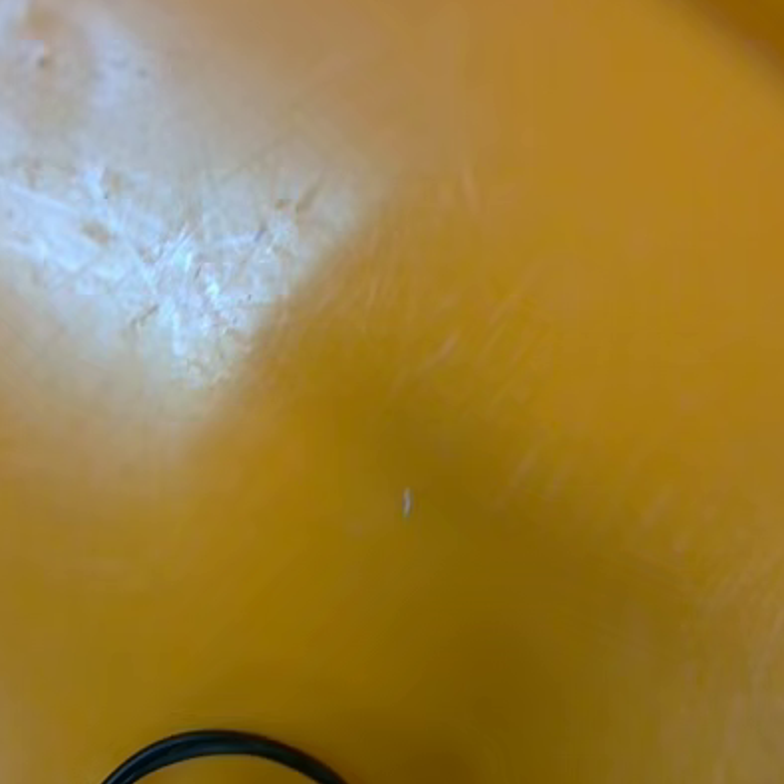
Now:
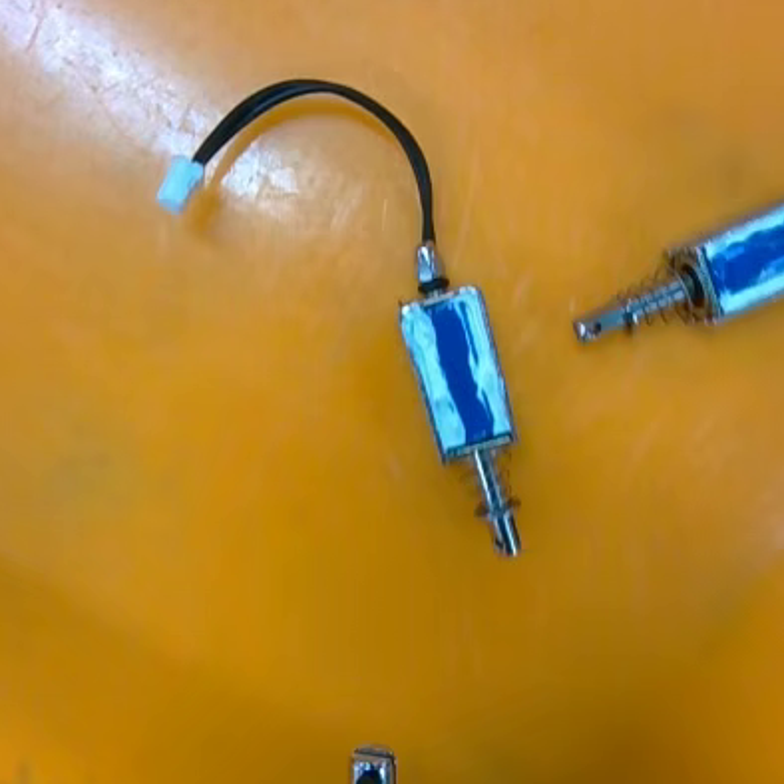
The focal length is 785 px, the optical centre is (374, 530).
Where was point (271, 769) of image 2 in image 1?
out of view
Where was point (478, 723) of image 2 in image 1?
out of view
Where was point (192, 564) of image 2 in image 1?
out of view
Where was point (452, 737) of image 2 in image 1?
out of view
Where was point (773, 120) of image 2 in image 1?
out of view
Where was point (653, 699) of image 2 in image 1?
out of view
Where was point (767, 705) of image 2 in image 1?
out of view
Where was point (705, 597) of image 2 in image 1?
out of view
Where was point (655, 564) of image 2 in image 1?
out of view
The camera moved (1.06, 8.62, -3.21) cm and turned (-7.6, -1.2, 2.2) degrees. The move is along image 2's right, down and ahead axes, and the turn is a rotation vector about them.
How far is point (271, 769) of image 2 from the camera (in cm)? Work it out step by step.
In image 1: out of view, so can't triangulate
Depth ≈ 18.2 cm
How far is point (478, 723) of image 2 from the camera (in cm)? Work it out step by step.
In image 1: out of view, so can't triangulate
Depth ≈ 18.0 cm
